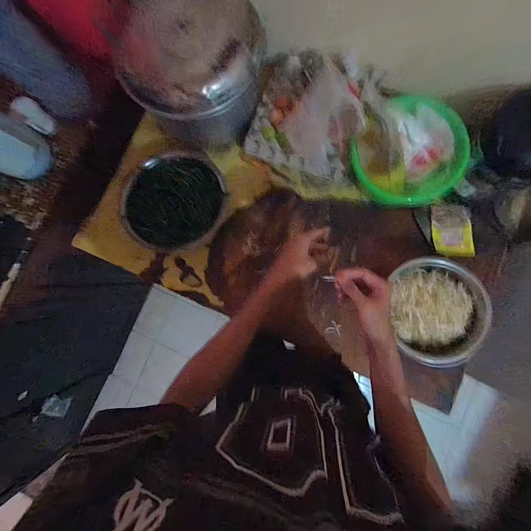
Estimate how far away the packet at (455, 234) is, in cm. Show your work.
Edge pixels: (452, 204), (452, 256)
Actual span ≈ 15.0 cm
Span in pixels = 256 - 204 = 52 px
Focal length ≈ 250 px
Depth = focal length × actual span / span in pixels = 250 × 15.0 / 52 = 72.1 cm
